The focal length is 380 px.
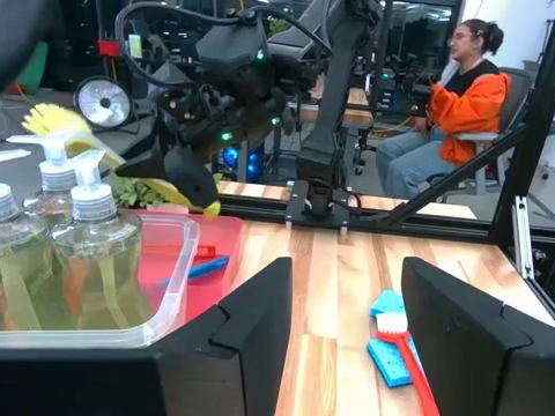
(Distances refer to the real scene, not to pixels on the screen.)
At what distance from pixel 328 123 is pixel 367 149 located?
2829 mm

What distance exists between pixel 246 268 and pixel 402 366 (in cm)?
26.5

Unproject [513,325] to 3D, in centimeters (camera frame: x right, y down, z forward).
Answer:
(4.1, 2.0, 6.1)

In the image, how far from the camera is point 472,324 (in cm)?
6.4

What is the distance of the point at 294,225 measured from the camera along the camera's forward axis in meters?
0.69

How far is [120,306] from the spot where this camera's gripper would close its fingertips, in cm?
23.5

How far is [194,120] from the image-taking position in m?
0.40

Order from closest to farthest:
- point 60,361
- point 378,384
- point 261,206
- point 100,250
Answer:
point 60,361 → point 100,250 → point 378,384 → point 261,206

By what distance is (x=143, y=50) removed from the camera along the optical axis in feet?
12.10

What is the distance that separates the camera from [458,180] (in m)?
0.62

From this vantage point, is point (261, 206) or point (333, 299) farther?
point (261, 206)

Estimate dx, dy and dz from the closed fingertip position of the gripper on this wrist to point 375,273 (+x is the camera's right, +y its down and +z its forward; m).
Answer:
(0.129, 0.080, 0.455)

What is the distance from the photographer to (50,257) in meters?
0.28

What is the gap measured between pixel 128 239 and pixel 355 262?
0.39 meters

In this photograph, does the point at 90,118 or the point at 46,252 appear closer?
the point at 46,252

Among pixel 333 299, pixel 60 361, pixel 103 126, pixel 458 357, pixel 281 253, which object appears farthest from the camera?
pixel 103 126

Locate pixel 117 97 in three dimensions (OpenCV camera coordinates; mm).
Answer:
(-1492, -1038, 3681)

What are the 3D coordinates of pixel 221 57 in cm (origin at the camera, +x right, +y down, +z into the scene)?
(-5.4, -14.8, 37.5)

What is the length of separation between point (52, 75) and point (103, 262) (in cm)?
485.0

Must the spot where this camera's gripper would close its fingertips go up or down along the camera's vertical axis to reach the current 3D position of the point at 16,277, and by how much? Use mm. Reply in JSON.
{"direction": "down", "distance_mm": 28}

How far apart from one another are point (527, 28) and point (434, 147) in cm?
232.8

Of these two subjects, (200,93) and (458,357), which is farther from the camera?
(200,93)

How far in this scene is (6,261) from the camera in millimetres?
265

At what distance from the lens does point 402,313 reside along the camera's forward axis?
441mm

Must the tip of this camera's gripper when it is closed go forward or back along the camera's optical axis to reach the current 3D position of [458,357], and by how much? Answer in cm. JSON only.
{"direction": "back", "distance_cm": 3.8}

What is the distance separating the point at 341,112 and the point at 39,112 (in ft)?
1.30

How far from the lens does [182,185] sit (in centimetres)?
40.5
